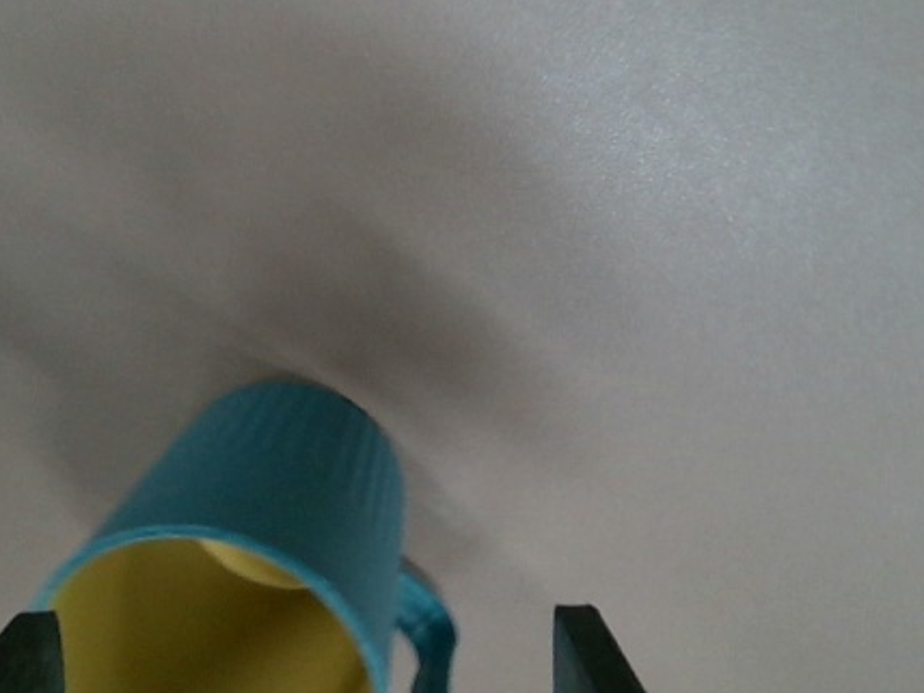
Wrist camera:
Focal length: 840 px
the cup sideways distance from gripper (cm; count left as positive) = 2.8
